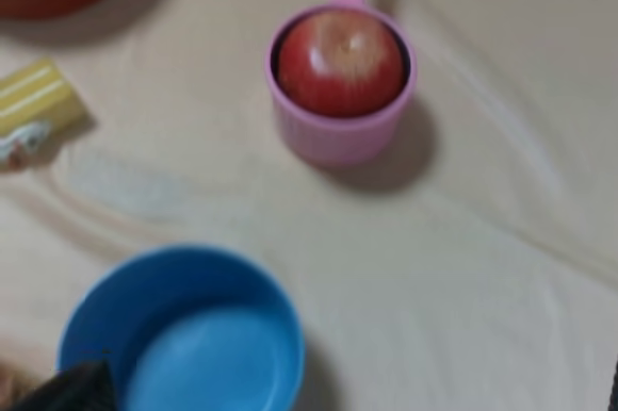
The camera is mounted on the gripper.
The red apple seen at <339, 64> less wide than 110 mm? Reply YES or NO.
YES

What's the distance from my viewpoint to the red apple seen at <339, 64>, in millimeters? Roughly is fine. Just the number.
351

